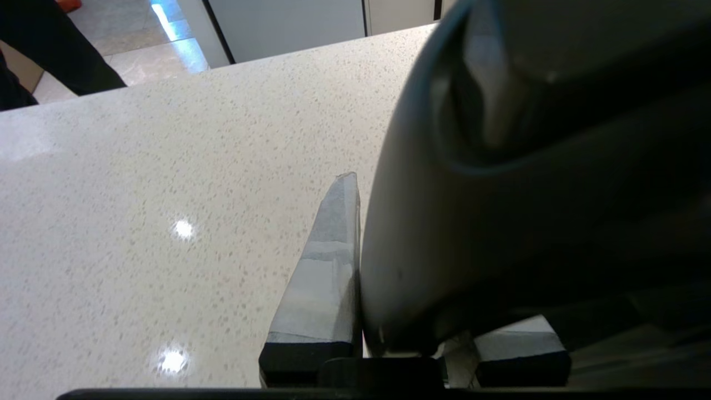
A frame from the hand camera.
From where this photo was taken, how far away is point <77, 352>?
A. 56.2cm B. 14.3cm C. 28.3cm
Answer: C
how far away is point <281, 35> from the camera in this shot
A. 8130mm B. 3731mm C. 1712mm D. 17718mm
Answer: C
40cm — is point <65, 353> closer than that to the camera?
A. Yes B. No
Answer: A
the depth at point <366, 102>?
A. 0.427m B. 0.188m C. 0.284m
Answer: A
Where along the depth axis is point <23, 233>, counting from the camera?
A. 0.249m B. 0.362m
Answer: B
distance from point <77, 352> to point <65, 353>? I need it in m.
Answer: 0.010m.
